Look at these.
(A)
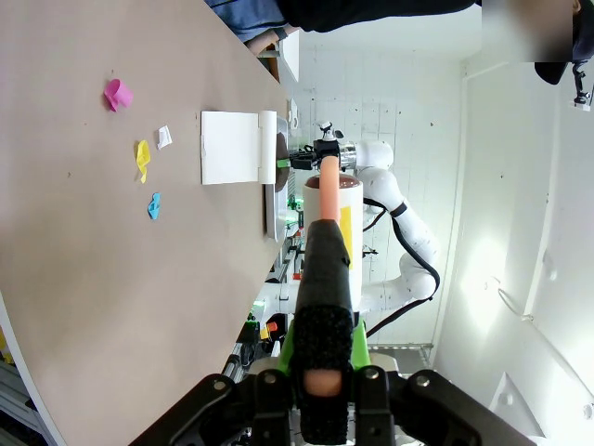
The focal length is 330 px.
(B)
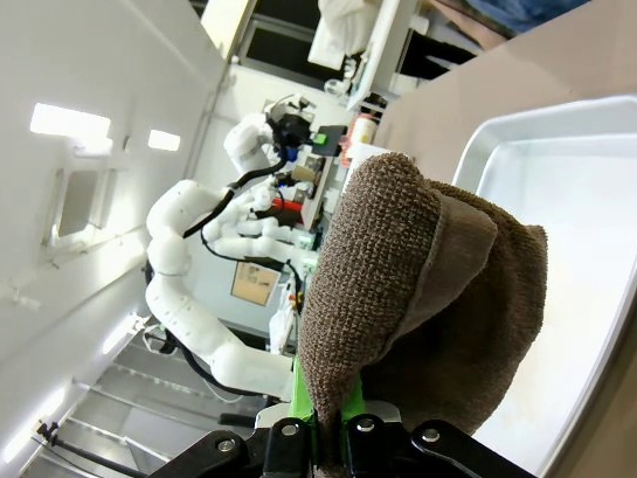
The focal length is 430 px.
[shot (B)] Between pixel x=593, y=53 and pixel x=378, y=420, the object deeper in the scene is pixel x=593, y=53.
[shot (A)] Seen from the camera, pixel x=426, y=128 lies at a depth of 12.0 feet.
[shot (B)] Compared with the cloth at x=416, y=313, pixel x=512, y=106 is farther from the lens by 1.3 feet.
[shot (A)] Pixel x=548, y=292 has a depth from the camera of 6.4 feet.
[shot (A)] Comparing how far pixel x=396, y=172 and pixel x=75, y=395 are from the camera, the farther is pixel x=396, y=172.
